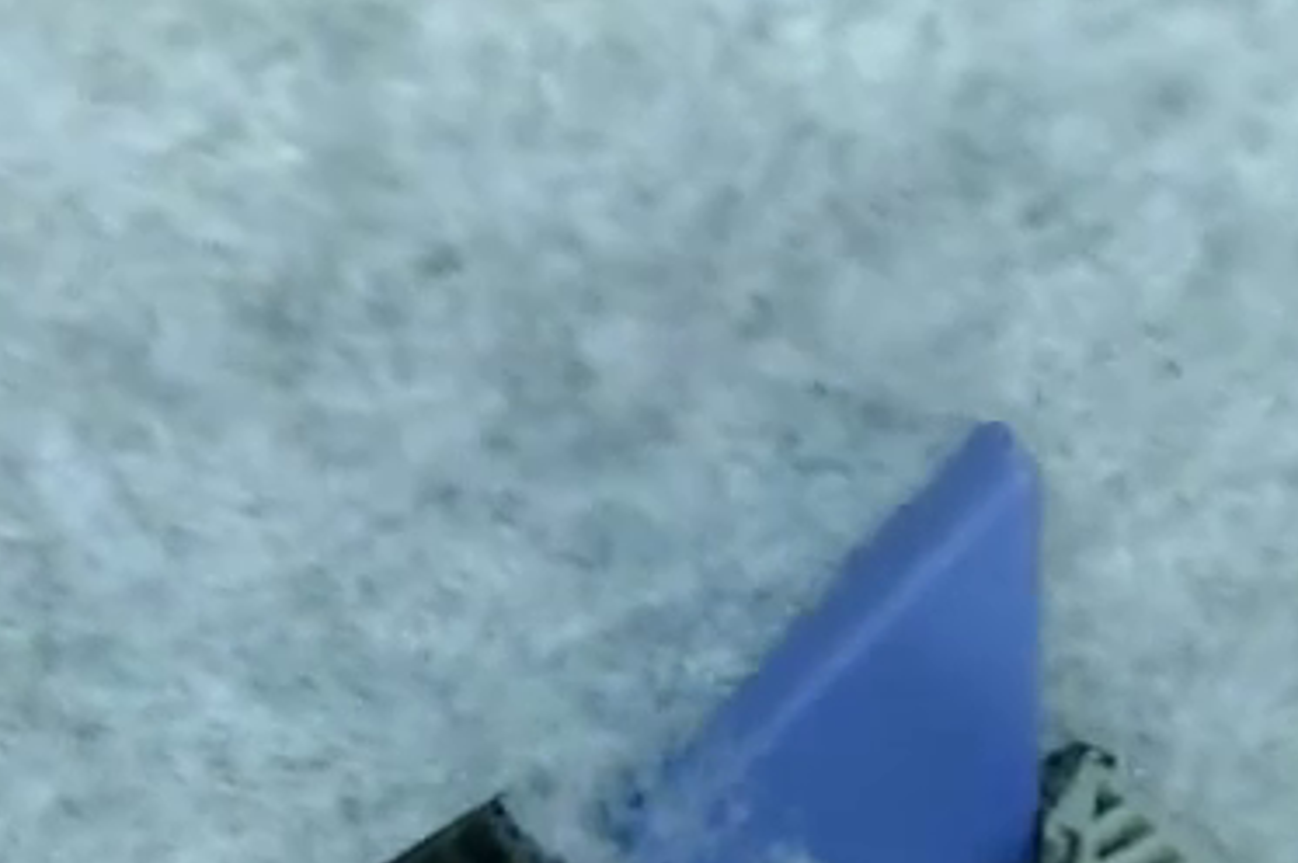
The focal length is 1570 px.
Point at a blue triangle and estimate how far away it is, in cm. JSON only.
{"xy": [836, 847], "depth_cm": 10.5}
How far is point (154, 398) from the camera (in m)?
0.10
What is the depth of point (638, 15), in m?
0.09
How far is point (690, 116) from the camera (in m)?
0.09
